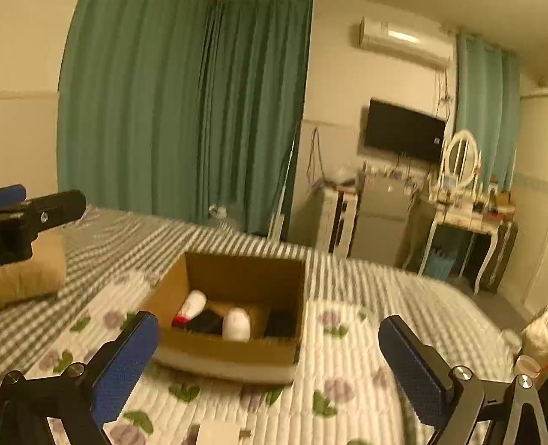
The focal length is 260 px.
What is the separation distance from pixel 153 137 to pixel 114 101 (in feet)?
1.503

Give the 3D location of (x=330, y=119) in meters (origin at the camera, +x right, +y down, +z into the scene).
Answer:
(0.495, -0.909, 2.164)

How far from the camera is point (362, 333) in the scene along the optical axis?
426 millimetres

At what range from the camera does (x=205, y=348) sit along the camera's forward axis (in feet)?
0.960

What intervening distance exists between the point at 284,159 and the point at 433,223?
1403 mm

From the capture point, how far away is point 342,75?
203.8 centimetres

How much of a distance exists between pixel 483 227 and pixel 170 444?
95.88 inches

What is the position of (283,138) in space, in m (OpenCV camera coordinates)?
(0.090, -0.765, 2.316)

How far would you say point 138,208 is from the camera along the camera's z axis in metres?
1.552

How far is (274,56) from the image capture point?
210.7 cm

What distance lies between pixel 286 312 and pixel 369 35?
7.568ft

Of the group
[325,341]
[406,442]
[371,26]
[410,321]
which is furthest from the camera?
[371,26]

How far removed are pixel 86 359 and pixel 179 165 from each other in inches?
77.96

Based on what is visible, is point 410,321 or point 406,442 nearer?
point 406,442

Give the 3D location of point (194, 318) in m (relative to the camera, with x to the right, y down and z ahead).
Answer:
(-0.129, 0.155, 0.395)

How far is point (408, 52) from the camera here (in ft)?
5.794

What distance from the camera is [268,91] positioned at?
219.7 cm

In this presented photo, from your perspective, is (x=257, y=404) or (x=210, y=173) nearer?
(x=257, y=404)

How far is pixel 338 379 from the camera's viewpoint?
0.333 meters

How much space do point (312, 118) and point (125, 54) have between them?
160.0cm

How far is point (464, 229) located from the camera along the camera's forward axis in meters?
2.053

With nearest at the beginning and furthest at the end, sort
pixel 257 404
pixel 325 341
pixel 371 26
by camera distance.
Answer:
1. pixel 257 404
2. pixel 325 341
3. pixel 371 26
